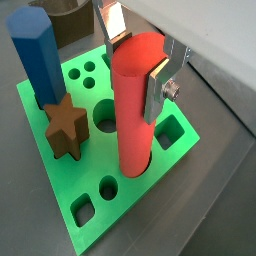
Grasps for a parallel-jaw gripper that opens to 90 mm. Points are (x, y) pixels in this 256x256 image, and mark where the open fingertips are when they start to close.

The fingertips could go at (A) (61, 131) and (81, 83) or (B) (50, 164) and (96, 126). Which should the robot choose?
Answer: B

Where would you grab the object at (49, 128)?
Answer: [[42, 146], [94, 121]]

